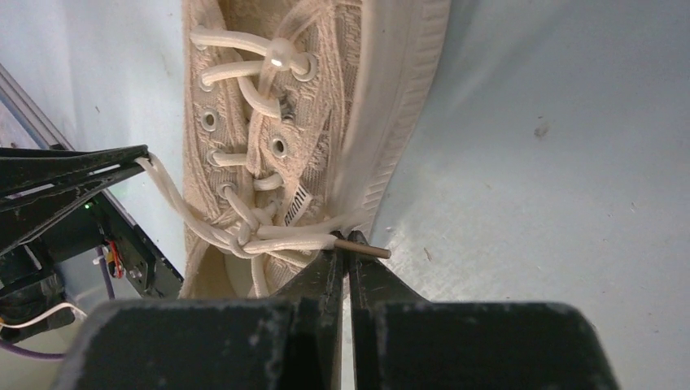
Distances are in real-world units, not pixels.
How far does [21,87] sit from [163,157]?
0.294 m

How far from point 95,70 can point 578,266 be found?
1.235 feet

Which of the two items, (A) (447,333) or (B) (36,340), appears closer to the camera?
(A) (447,333)

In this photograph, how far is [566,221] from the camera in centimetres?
13.3

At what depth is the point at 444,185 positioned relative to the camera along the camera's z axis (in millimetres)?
156

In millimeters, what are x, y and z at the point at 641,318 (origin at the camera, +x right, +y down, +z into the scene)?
(111, 47, 131)

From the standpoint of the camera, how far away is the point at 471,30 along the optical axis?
0.416 ft

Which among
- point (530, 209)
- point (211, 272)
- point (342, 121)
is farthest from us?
point (211, 272)

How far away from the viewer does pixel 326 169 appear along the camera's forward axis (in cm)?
12.4

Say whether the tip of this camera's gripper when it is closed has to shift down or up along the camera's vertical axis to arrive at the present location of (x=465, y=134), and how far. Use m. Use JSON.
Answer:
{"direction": "up", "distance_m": 0.043}

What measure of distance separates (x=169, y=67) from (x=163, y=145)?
7.0 cm

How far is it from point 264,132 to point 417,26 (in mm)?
65

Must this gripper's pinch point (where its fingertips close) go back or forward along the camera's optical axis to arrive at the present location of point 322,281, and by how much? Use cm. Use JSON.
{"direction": "back", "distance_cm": 5.9}

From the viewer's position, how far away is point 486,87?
13.1cm

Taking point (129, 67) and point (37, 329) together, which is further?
point (37, 329)

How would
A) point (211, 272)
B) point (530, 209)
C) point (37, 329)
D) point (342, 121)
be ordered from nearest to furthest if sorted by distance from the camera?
1. point (342, 121)
2. point (530, 209)
3. point (211, 272)
4. point (37, 329)

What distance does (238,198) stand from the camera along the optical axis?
146mm

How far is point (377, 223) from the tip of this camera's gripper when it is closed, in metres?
0.040

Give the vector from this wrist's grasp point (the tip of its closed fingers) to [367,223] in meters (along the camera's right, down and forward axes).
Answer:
(0.010, -0.005, 0.012)

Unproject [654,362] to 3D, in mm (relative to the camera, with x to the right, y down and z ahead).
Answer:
(118, 65, 134)

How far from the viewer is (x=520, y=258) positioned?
0.149 meters

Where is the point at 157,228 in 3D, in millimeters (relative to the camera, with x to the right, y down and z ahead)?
(-191, 34, 350)

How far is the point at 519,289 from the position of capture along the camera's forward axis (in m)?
0.154

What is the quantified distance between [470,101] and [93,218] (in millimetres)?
425

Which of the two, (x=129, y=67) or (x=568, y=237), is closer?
(x=568, y=237)

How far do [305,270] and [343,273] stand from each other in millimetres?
12

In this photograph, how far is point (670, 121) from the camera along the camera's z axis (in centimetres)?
10.5
